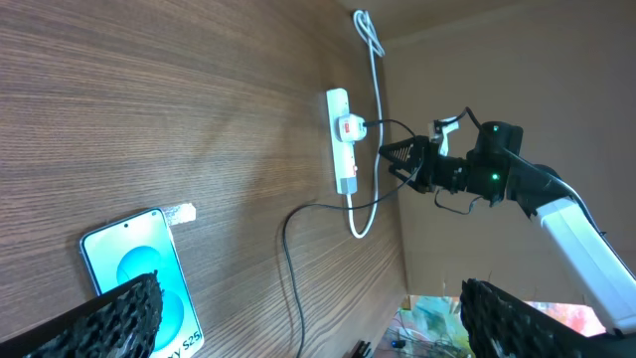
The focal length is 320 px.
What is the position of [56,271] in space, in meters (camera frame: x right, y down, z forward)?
(-0.185, 0.065, 0.224)

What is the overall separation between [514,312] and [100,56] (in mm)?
322

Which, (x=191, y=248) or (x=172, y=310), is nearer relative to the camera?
(x=172, y=310)

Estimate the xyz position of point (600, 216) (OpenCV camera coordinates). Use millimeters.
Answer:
(686, 88, 774)

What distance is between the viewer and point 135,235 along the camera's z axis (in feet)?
0.873

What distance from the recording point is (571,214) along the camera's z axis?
45.8cm

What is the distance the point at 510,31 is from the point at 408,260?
0.691 meters

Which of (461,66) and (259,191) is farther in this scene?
(461,66)

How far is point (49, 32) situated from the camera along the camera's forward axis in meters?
0.233

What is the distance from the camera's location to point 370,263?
0.742 metres

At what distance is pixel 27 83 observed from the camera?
0.220 metres

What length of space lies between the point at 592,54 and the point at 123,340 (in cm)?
102.2

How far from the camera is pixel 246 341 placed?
38.0cm

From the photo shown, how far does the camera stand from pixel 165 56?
1.036ft

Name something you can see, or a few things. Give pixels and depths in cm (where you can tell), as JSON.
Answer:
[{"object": "charger", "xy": [293, 268], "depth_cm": 47.7}, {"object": "socket", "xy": [343, 139], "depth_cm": 60.5}, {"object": "phone", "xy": [138, 269]}, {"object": "table", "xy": [149, 99], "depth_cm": 29.8}]

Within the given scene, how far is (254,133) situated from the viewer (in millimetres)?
425

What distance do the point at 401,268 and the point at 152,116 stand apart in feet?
2.777
